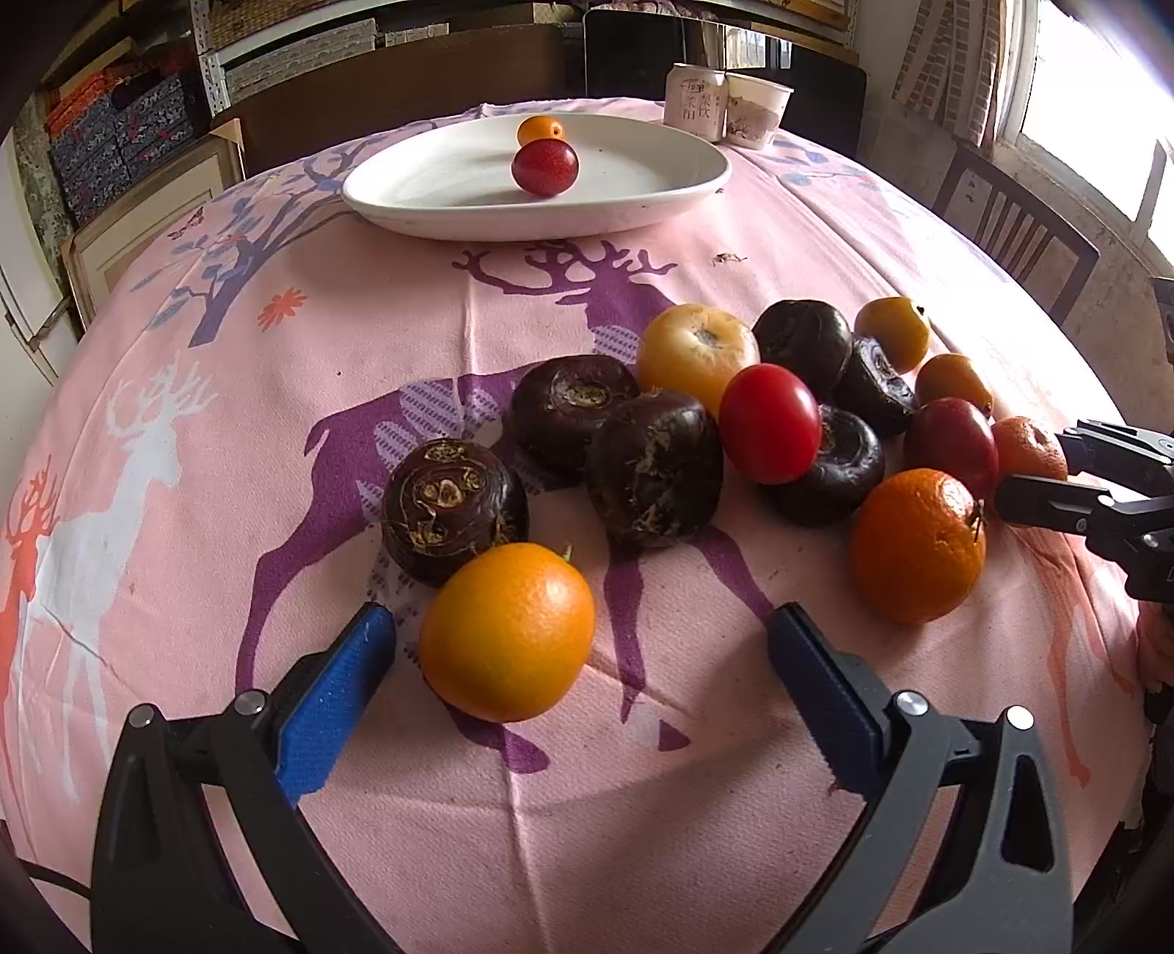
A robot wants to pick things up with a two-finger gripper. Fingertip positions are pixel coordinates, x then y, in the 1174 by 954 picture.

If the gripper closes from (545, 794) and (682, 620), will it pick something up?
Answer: No

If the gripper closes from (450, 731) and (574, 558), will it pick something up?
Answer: Yes

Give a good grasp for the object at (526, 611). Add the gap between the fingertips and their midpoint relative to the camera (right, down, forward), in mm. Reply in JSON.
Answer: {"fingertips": [[401, 704], [624, 580]], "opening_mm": 64, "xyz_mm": [-16, 39, 102]}

